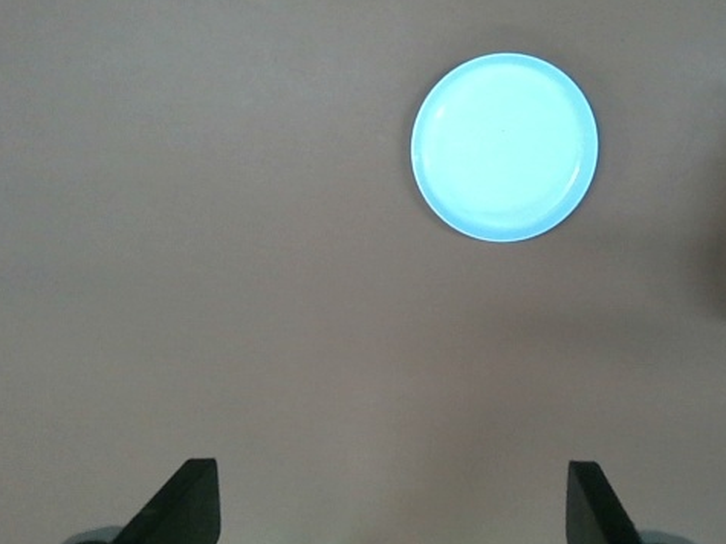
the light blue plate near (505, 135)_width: 18.5 cm
